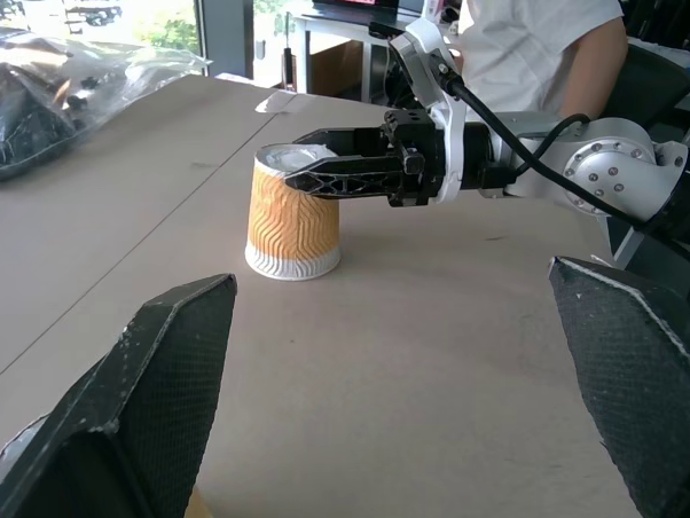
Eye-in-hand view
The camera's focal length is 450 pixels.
In the depth comparison of the spot at (251, 140) and the spot at (594, 211), the closer one is the spot at (594, 211).
In the depth comparison of the spot at (530, 485) and the spot at (660, 144), the closer one is the spot at (530, 485).
In the depth comparison of the spot at (374, 409) and the spot at (386, 132), the closer one is the spot at (374, 409).
